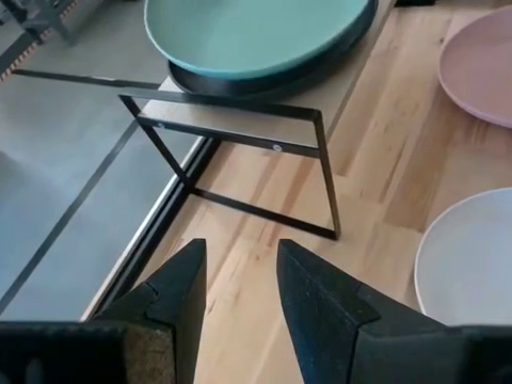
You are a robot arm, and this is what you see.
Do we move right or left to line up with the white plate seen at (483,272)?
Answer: right
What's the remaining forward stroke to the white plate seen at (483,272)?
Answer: about 16.1 centimetres
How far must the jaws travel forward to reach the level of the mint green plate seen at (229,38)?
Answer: about 24.6 centimetres
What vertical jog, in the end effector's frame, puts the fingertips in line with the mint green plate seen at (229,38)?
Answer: up by 8.2 centimetres
